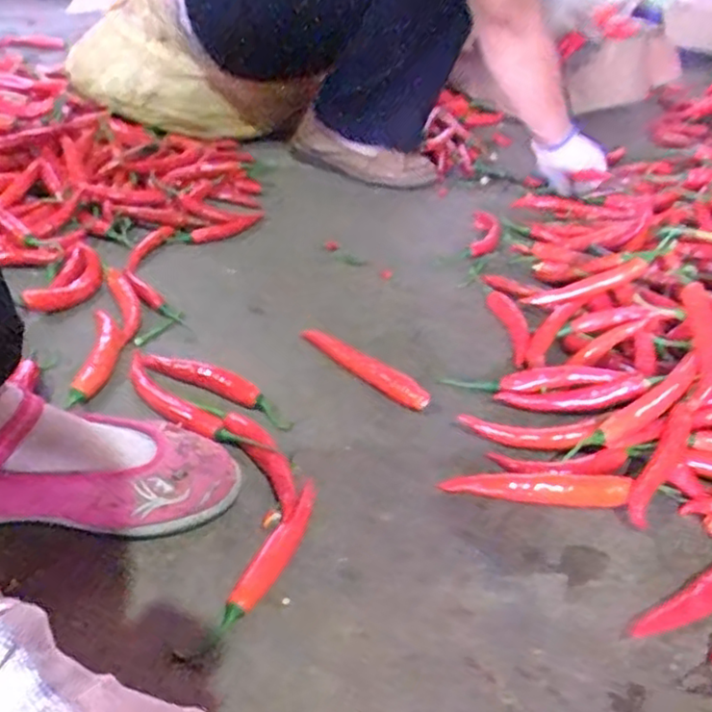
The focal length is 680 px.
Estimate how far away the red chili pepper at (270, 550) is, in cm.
44.5
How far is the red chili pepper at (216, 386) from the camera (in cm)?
58.1
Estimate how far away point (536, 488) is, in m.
0.504
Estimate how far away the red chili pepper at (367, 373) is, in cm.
61.6
